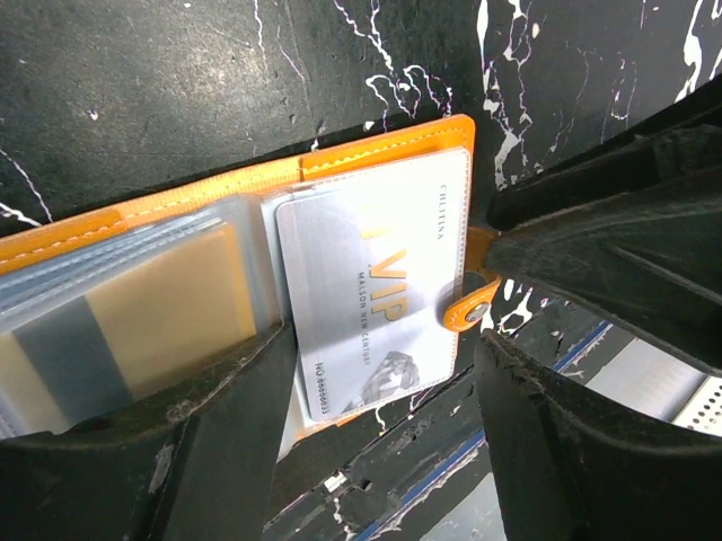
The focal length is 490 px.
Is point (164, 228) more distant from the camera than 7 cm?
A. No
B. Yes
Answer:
B
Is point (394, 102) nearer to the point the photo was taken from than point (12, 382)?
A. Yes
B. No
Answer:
B
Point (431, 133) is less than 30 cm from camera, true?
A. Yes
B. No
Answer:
A
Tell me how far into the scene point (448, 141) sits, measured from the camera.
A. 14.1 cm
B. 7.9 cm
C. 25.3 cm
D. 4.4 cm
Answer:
A
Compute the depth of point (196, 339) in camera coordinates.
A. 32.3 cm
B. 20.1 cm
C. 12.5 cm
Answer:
C
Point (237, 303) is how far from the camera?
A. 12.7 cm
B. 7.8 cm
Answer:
A
